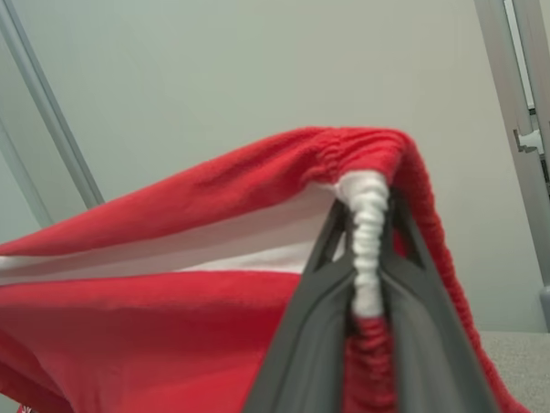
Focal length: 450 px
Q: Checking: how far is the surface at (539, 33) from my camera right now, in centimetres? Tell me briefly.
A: In camera coordinates, the surface at (539, 33) has a depth of 48.8cm.
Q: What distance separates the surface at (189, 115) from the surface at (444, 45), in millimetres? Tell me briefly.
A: Going straight from the surface at (189, 115) to the surface at (444, 45) covers 470mm.
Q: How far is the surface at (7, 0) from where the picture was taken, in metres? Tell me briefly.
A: Relative to the camera, the surface at (7, 0) sits at a depth of 0.940m.
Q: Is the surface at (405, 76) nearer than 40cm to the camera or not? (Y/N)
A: N
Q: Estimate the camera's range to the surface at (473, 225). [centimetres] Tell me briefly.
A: The surface at (473, 225) is at a depth of 63.5cm.
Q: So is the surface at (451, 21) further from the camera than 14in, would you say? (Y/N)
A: Y
